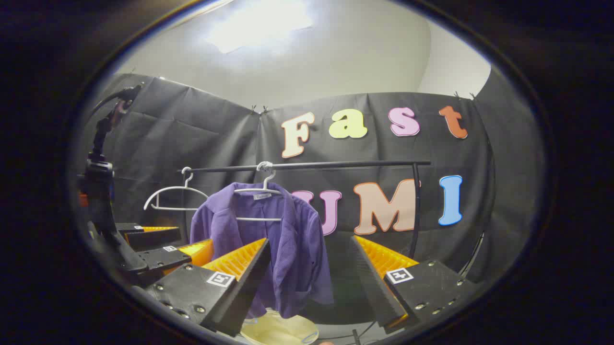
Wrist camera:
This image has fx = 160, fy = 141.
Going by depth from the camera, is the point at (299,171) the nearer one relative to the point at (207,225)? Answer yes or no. no
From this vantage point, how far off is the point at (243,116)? Close to 43.1 inches.
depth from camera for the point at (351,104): 36.7 inches.
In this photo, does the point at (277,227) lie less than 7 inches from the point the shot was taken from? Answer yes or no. no
